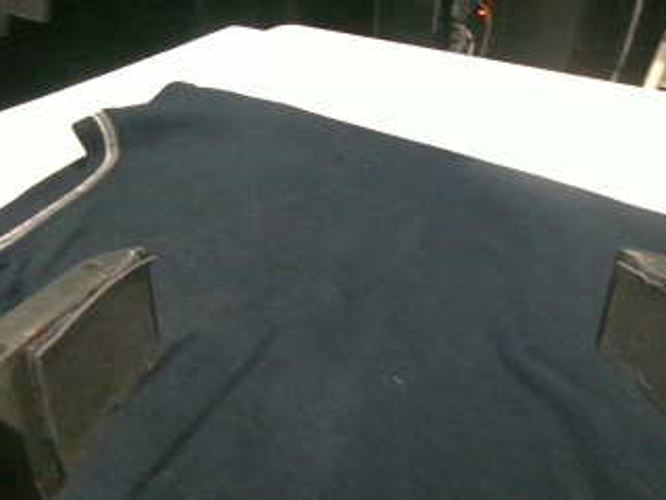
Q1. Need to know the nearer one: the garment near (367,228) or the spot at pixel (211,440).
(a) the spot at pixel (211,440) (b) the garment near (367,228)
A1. (a) the spot at pixel (211,440)

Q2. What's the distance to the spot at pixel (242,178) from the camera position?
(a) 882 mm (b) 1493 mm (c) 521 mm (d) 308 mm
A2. (d) 308 mm

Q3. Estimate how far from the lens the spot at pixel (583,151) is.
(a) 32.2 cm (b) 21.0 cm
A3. (a) 32.2 cm

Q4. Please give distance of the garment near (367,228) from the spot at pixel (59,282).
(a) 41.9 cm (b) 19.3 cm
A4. (b) 19.3 cm

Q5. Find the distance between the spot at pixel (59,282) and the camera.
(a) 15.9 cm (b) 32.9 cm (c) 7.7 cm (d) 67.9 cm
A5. (c) 7.7 cm

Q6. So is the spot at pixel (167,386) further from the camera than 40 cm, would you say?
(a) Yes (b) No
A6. (b) No

